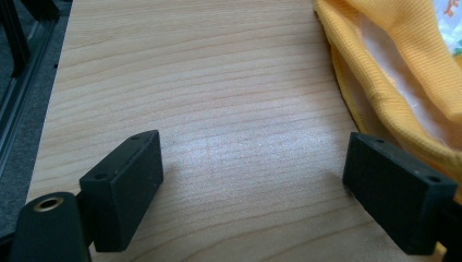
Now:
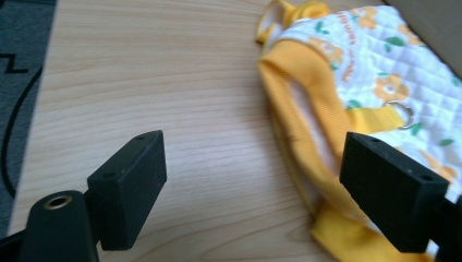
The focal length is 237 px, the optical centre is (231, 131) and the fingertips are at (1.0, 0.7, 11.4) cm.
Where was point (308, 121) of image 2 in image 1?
[396, 76]
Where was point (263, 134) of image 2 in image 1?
[327, 101]
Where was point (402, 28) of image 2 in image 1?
out of view
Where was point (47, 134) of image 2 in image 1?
[64, 115]
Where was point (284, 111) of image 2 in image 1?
[361, 62]
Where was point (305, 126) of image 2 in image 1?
[393, 81]
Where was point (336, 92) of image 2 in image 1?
[436, 30]
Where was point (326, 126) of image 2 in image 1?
[425, 80]
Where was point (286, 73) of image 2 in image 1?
[357, 10]
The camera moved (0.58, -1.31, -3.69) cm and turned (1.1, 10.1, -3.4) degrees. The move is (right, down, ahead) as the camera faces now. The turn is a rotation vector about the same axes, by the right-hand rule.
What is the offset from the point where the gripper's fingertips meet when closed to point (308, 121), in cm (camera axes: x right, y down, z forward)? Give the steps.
Match in image 1: (396, 76)
Lens distortion: small
Without the rotation = (396, 76) rotated by (-1.1, -10.1, 3.4) degrees = (342, 94)
Shift in x = 342 - 308 = 34 px
Pixels from centre = 342 - 231 = 111 px
Depth = (focal length * move right - pixels from centre * move ahead) / shift = (237 * 0.58 - 111 * (-3.69)) / 34 = (137.46 - (-409.59)) / 34 = 547.05 / 34 = 16.1 cm
Right of the camera = (x - centre x) * depth / focal length = (308 - 231) * 16.1 / 237 = 5.2 cm
Down from the camera = (y - centre y) * depth / focal length = (121 - 131) * 16.1 / 237 = -0.7 cm
Offset = (right, down, depth) - fingertips = (5.2, -0.7, 16.1) - (1.0, 0.7, 11.4) = (4.2, -1.4, 4.7) cm
Between the fingers? no
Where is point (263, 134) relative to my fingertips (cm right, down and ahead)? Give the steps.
Match in image 1: (327, 101)
Lens distortion: small
Without the rotation = (327, 101) rotated by (-1.1, -10.1, 3.4) degrees = (282, 111)
Shift in y = 111 - 134 = -23 px
Pixels from centre = 111 - 131 = -20 px
Depth = (focal length * move down - pixels from centre * move ahead) / shift = (237 * (-1.31) - (-20) * (-3.69)) / (-23) = (-310.47 - 73.8) / (-23) = -384.27 / (-23) = 16.7 cm
Right of the camera = (x - centre x) * depth / focal length = (263 - 231) * 16.7 / 237 = 2.3 cm
Down from the camera = (y - centre y) * depth / focal length = (134 - 131) * 16.7 / 237 = 0.2 cm
Offset = (right, down, depth) - fingertips = (2.3, 0.2, 16.7) - (1.0, 0.7, 11.4) = (1.3, -0.5, 5.3) cm
Between the fingers? no
